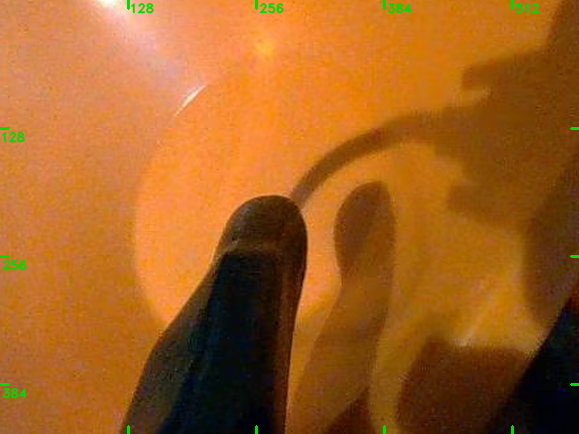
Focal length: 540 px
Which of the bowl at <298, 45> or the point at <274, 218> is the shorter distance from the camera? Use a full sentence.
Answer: Of the bowl at <298, 45> and the point at <274, 218>, the one in front from the camera's view is the point at <274, 218>.
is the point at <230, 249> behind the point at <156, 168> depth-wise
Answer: Nope.
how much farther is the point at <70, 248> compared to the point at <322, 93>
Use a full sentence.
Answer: Along the depth axis, the point at <70, 248> lies beyond the point at <322, 93> by 3.8 centimeters.
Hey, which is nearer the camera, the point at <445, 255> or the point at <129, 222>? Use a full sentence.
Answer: Comparing the point at <445, 255> and the point at <129, 222>, the smaller distance from the camera belongs to the point at <445, 255>.
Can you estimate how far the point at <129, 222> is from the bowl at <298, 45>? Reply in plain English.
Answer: Straight-line distance, the bowl at <298, 45> to the point at <129, 222>: 8.7 centimeters.
